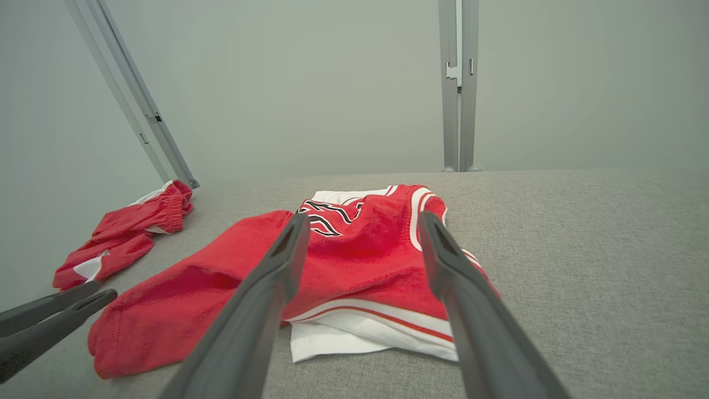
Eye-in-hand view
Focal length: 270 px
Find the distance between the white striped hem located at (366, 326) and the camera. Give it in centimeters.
~21.4 cm
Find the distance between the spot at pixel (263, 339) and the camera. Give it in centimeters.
~6.7 cm
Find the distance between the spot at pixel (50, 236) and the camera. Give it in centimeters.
~64.1 cm
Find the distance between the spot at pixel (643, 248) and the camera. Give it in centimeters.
~24.2 cm
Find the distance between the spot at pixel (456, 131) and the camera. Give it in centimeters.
~69.2 cm
